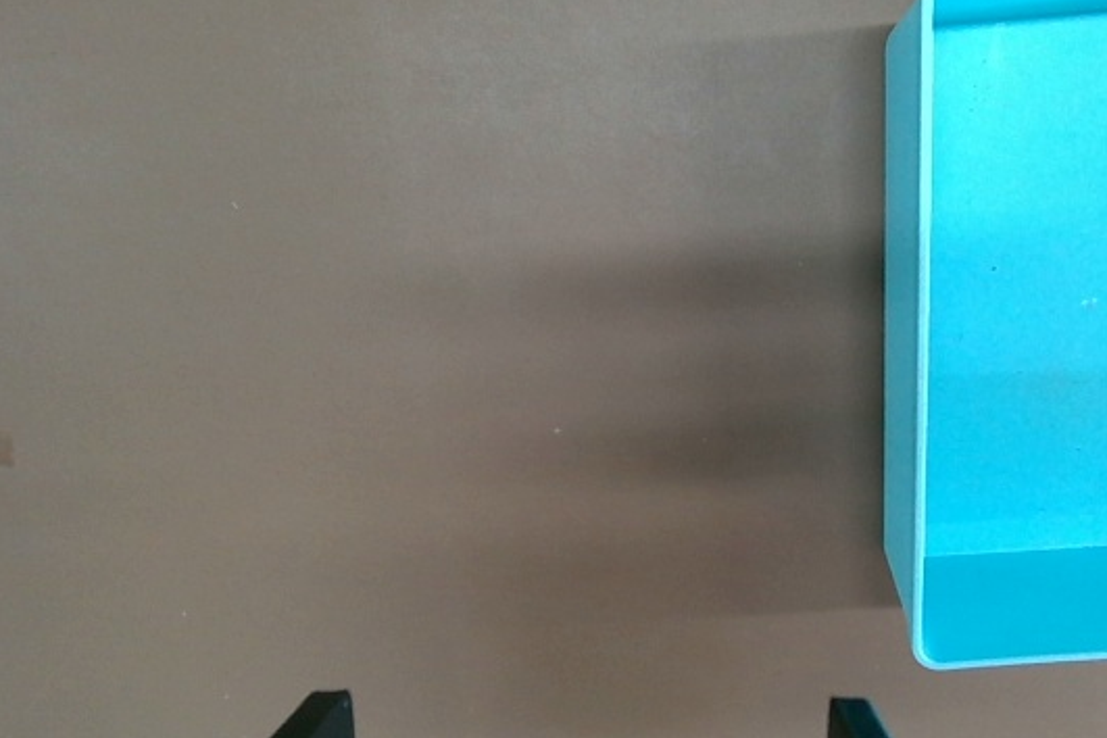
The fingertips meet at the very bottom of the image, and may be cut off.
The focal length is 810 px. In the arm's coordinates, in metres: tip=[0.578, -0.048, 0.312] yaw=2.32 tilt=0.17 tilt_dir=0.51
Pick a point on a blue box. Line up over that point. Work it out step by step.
Blue box: pixel (1101, 103)
Spot straight below the gripper: (648, 378)
Error right in the picture ≈ 0.237 m
Error up in the picture ≈ 0.143 m
Picture right, in the arm's axes = (cos(yaw), sin(yaw)) = (cos(2.32), sin(2.32)) = (-0.681, 0.732)
Picture up, in the arm's axes = (-sin(yaw), cos(yaw)) = (-0.732, -0.681)
Move = error right × picture right + error up × picture up = 0.237 × (-0.681, 0.732) + 0.143 × (-0.732, -0.681) = (-0.266, 0.076) m
Goal = tip + move = (0.578, -0.048) + (-0.266, 0.076) = (0.312, 0.028) m
Length of the move = √((-0.266)² + 0.076²) = 0.277 m
Lined up before the move (within 0.02 m)? 0.277 ≥ 0.02, so no
